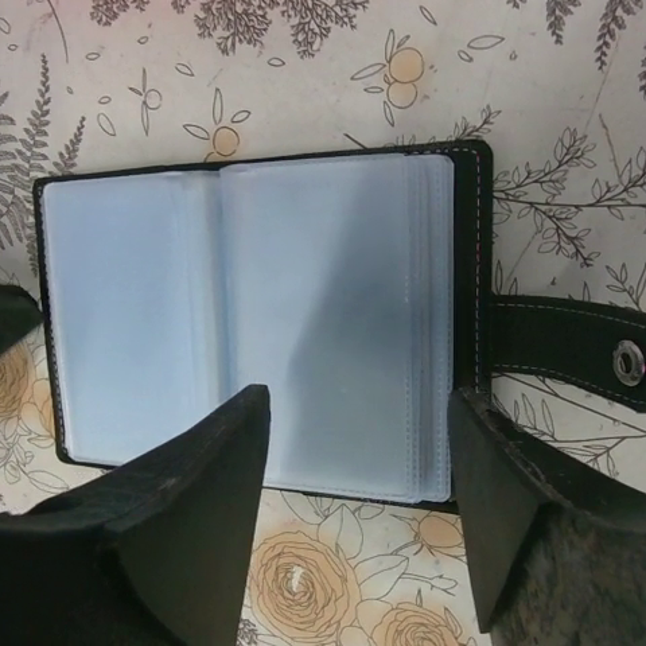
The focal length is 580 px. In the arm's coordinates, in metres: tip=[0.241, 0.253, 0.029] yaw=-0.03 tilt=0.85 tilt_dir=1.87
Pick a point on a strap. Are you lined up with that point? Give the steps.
Strap: at (599, 346)
Spot straight below the gripper: (375, 391)
Error right in the image ≈ 0.058 m
Error up in the image ≈ 0.014 m
Image right, in the arm's axes = (cos(yaw), sin(yaw)) = (cos(-0.03), sin(-0.03)) = (1.000, -0.030)
Image up, in the arm's axes = (-sin(yaw), cos(yaw)) = (0.030, 1.000)
Move = error right × image right + error up × image up = 0.058 × (1.000, -0.030) + 0.014 × (0.030, 1.000) = (0.058, 0.012) m
New position = tip + move = (0.241, 0.253) + (0.058, 0.012) = (0.299, 0.265) m
Length of the move = √(0.058² + 0.012²) = 0.059 m
Lined up (within 0.02 m)? 0.059 ≥ 0.02, so no
